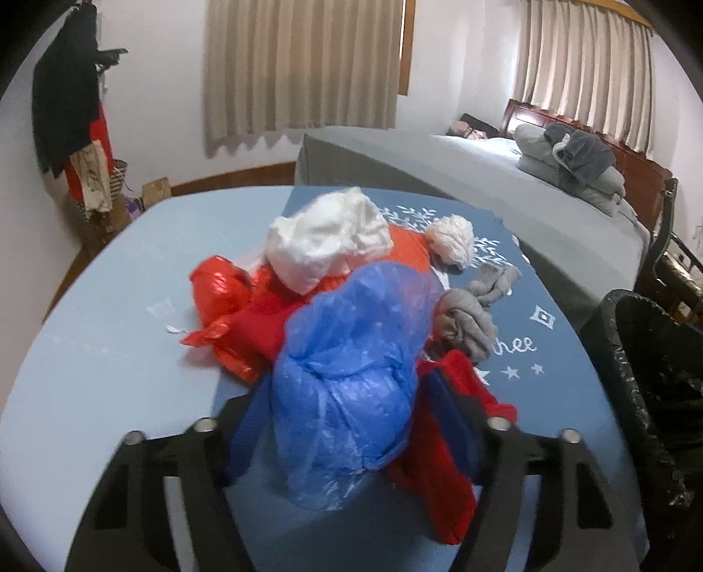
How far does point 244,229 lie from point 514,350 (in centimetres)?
30.2

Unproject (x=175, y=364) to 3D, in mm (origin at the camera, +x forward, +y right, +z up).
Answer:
(152, -120, -44)

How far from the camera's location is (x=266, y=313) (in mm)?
135

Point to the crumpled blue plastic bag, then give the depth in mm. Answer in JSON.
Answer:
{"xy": [351, 370], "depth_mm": 98}

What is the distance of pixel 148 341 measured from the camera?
162mm

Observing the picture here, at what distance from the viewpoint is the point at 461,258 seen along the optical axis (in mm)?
234

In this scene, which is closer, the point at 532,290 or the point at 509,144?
the point at 532,290

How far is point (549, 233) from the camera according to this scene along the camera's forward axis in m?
0.493

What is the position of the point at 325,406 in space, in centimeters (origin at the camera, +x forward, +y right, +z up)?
(9.2, -0.9, -3.9)

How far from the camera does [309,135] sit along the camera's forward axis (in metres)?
1.359

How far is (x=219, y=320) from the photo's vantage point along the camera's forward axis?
0.132 meters

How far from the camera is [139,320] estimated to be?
0.176 meters

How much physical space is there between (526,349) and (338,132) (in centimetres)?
142.3

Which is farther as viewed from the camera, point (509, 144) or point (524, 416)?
point (509, 144)

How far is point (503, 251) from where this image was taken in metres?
0.294

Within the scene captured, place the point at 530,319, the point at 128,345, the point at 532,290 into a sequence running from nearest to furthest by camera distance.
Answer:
the point at 128,345, the point at 530,319, the point at 532,290

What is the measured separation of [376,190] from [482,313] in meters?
0.302

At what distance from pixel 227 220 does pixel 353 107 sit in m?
2.014
